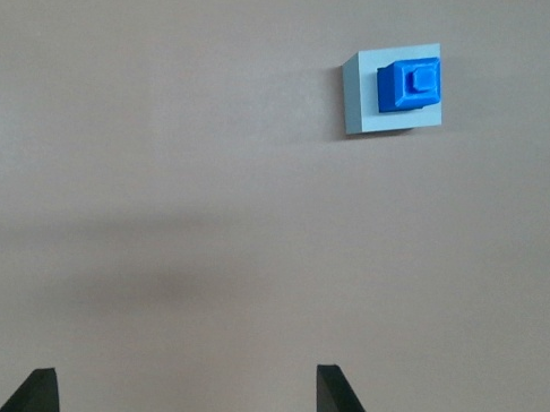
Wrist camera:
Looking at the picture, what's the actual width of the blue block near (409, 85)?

6 cm wide.

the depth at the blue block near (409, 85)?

That's 46 cm.

